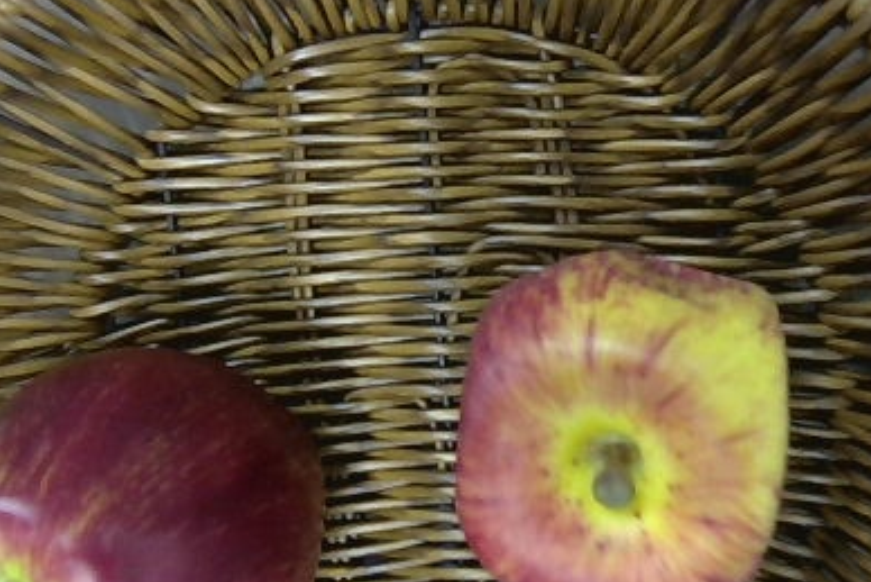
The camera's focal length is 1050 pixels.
How far would the fingers have to move in a straight line to touch the apple near (622, 423) in centimeters? Leave out the unit. 2.5
